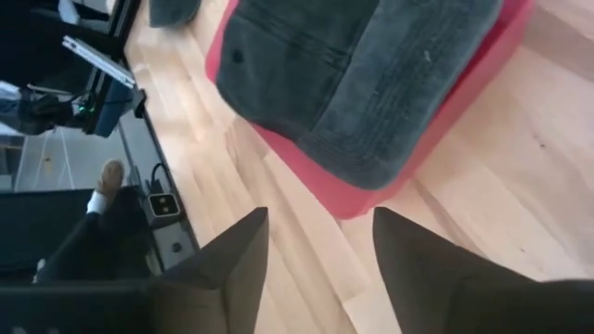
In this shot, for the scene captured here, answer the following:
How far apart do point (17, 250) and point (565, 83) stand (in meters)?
2.360

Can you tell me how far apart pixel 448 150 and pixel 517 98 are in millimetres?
57

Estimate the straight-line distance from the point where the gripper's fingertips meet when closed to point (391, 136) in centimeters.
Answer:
8.9

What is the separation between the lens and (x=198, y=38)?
0.475m

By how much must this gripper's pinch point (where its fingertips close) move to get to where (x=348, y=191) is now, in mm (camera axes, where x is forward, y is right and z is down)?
(114, 29, -2)

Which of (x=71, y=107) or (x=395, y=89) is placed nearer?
(x=395, y=89)

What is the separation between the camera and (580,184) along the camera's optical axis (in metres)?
0.190

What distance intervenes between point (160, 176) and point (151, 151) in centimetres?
7.2

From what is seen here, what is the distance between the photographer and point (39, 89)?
5.409 feet

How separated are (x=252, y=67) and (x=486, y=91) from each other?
0.174 m

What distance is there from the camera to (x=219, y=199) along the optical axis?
0.439 meters

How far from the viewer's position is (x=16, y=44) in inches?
58.68

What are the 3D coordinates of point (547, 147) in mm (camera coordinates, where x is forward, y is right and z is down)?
(200, 170, -14)

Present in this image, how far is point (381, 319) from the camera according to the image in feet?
0.909

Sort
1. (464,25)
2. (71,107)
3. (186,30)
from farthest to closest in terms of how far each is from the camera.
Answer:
1. (71,107)
2. (186,30)
3. (464,25)

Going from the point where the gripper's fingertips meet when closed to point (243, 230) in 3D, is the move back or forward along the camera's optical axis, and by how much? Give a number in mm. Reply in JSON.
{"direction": "back", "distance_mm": 27}

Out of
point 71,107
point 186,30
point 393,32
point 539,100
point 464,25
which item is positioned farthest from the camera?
point 71,107

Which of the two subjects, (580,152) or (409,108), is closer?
(409,108)

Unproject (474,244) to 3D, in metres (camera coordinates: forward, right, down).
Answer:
(0.228, 0.138, 0.057)

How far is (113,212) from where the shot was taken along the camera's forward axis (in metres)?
1.523

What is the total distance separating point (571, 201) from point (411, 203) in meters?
0.103

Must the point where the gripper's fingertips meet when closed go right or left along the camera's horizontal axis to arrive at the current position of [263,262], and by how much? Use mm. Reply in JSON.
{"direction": "left", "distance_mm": 20}

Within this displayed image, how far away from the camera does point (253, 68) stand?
0.216 meters

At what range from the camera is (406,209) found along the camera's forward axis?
0.262 metres

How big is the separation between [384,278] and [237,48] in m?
0.179

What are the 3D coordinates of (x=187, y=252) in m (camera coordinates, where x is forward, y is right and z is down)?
(0.490, -0.174, 0.136)
